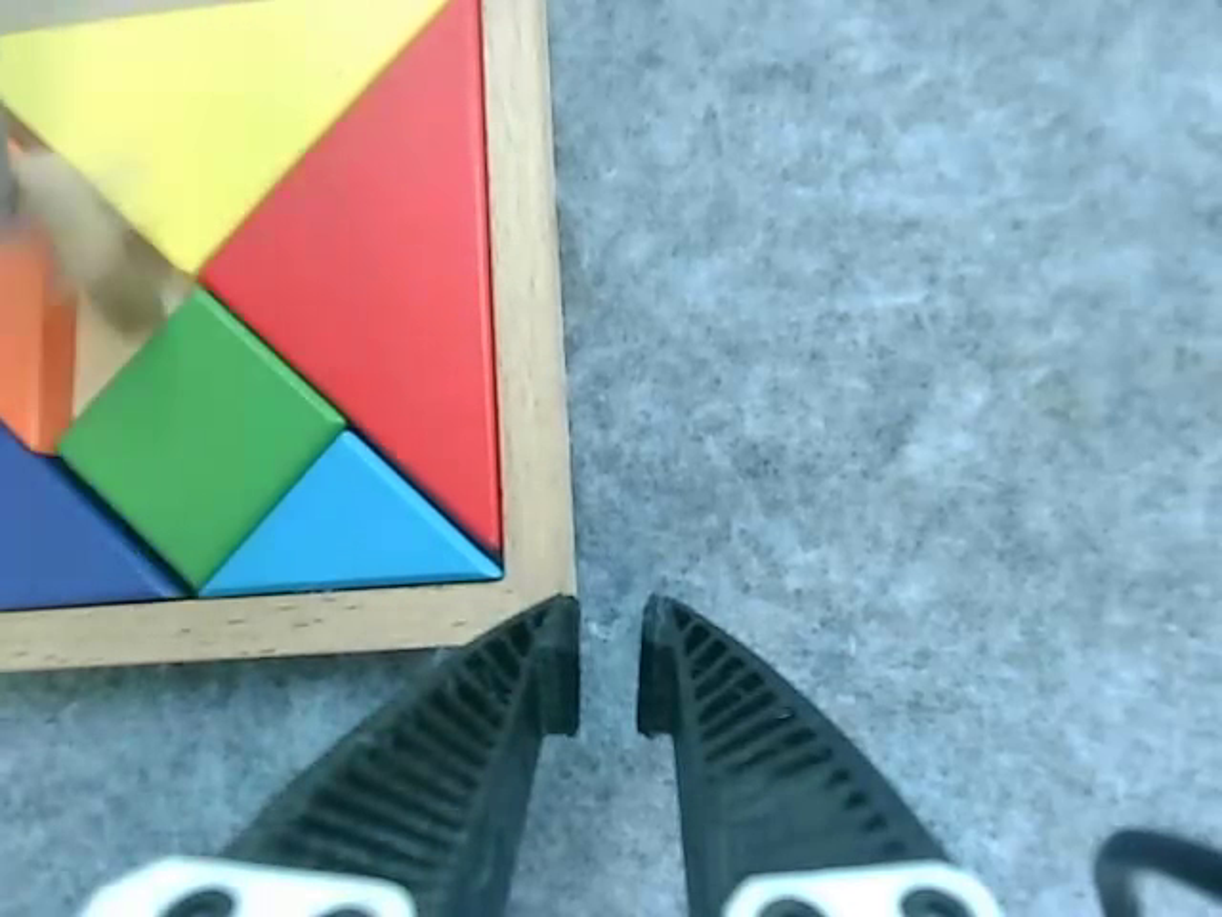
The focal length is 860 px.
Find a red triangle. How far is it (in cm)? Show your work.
Position in the image: (373, 287)
Edges: (207, 286), (489, 275)
Span in pixels = √((489 - 207)² + (286 - 275)²) = 282 px
True span ≈ 4.7 cm
Depth = focal length × true span / span in pixels = 860 × 4.7 / 282 = 14.3 cm
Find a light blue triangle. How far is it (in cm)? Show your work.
Position in the image: (354, 530)
Edges: (343, 432), (351, 585)
Span in pixels = √((351 - 343)² + (585 - 432)²) = 153 px
True span ≈ 2.4 cm
Depth = focal length × true span / span in pixels = 860 × 2.4 / 153 = 13.5 cm
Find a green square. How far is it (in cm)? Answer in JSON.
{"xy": [201, 430], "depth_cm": 13.9}
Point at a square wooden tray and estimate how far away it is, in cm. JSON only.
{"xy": [529, 287], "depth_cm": 13.8}
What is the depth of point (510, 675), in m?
0.105
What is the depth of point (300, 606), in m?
0.136
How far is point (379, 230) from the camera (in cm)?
14.1
